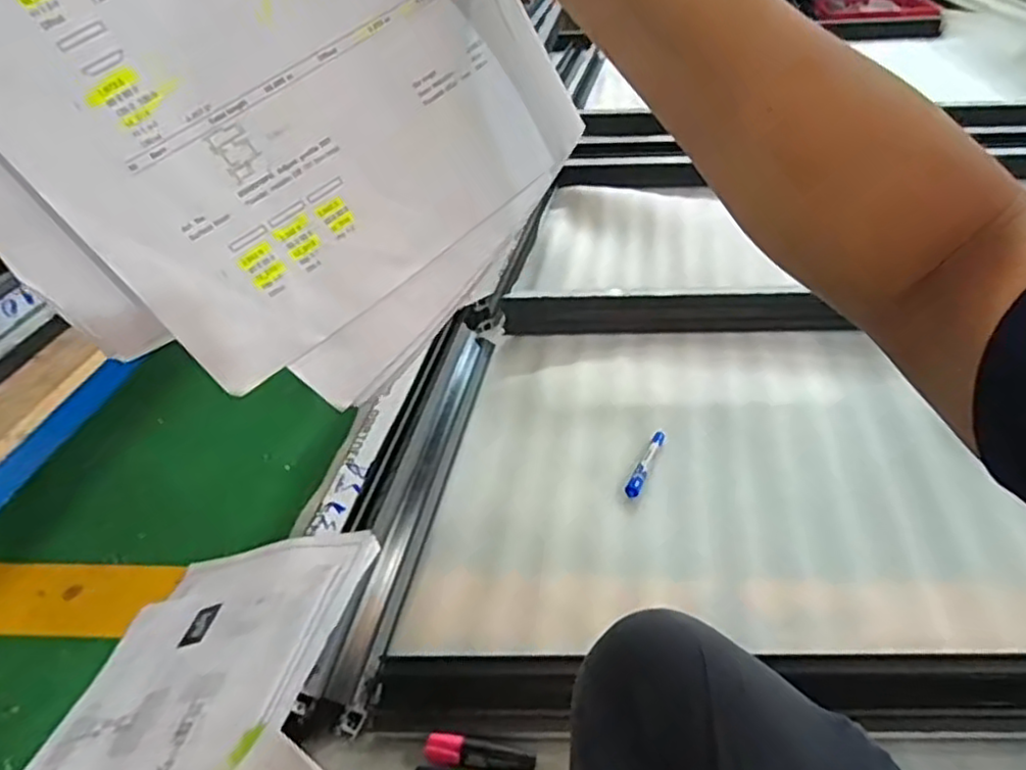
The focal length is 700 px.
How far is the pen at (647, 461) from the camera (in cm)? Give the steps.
Opposite edges: (661, 429), (628, 499)
Real size parallel to the image plane ≈ 11.4 cm
Apparent size = √((661 − 628)² + (499 − 429)²) = 77 px
Distance = focal length × real size ÷ apparent size = 700 × 11.4 ÷ 77 = 103.6 cm
